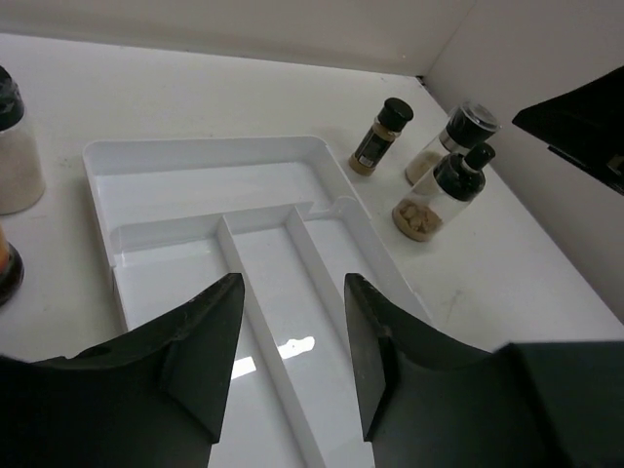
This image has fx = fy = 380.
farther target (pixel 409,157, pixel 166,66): pixel 409,157
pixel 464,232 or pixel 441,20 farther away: pixel 441,20
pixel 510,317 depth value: 19.0 inches
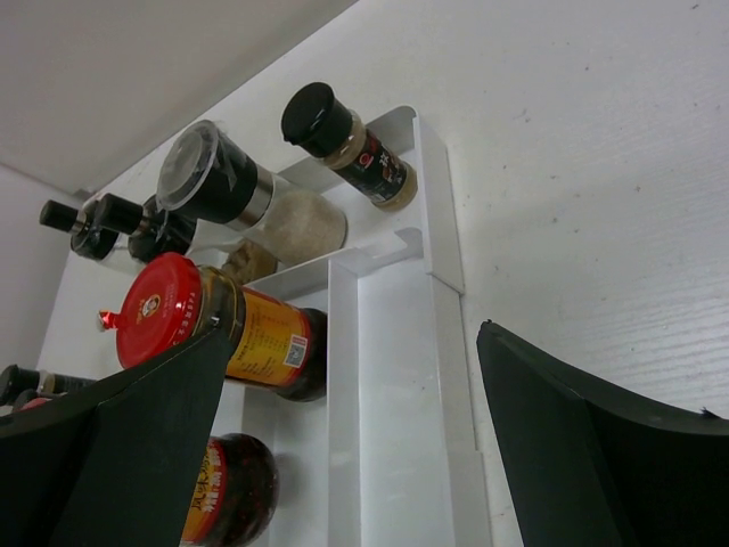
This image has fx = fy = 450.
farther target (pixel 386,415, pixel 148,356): pixel 386,415
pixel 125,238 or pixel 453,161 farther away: pixel 125,238
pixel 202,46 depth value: 22.2 inches
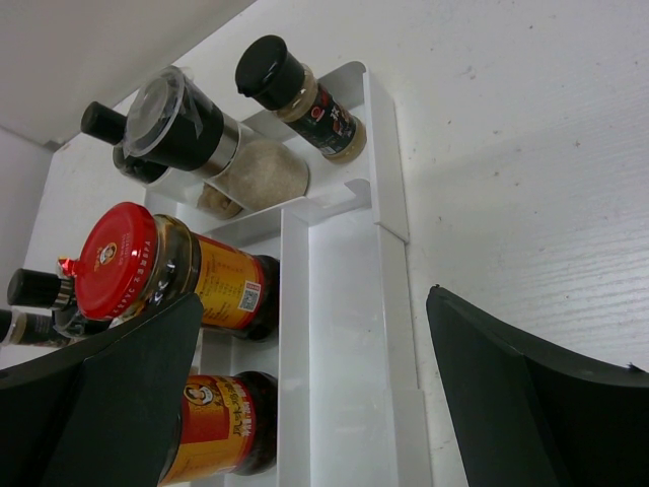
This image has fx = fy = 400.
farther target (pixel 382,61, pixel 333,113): pixel 382,61
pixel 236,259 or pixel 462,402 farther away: pixel 236,259
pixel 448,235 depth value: 10.0 inches
